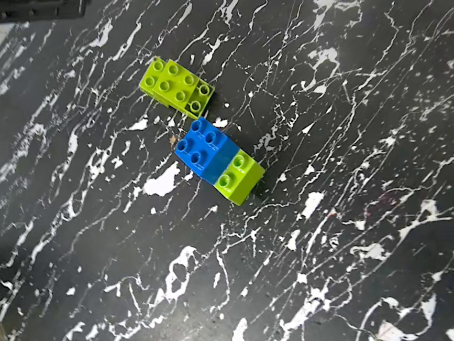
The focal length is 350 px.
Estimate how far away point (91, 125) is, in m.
0.400
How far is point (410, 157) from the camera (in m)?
0.235
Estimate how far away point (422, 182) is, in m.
0.227
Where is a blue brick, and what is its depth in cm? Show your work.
Position in the image: (206, 148)
Edge pixels: (187, 136), (226, 166)
Size in pixels = √((226 - 187)² + (166 - 136)²) = 49 px
Physical size ≈ 3.5 cm
Distance = focal length · physical size / size in pixels = 350 · 3.5 / 49 = 25.0 cm
